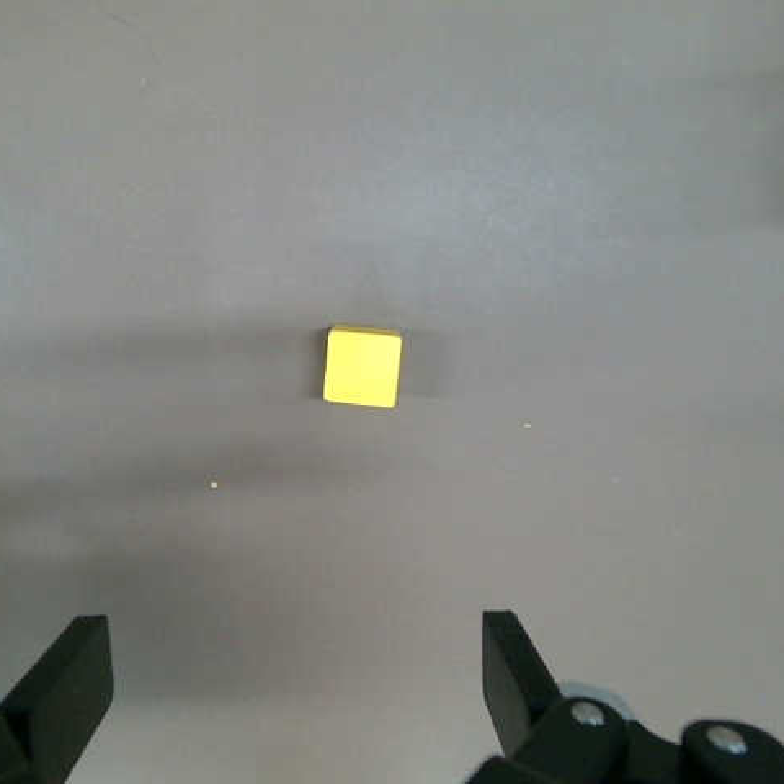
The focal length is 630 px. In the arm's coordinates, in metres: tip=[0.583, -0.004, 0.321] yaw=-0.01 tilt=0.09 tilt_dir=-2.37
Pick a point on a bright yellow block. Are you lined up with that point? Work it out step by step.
Bright yellow block: pixel (361, 371)
Where the gripper would land: (348, 396)
Error right in the image ~ 0.012 m
Error up in the image ~ 0.026 m
Image right, in the arm's axes = (cos(yaw), sin(yaw)) = (cos(-0.01), sin(-0.01)) = (1.000, -0.010)
Image up, in the arm's axes = (-sin(yaw), cos(yaw)) = (0.010, 1.000)
Move = error right * image right + error up * image up = 0.012 * (1.000, -0.010) + 0.026 * (0.010, 1.000) = (0.012, 0.026) m
Target = tip + move = (0.583, -0.004) + (0.012, 0.026) = (0.595, 0.022) m
Length of the move = sqrt(0.012**2 + 0.026**2) = 0.029 m
Lined up (within 0.02 m)? 0.029 >= 0.02, so no
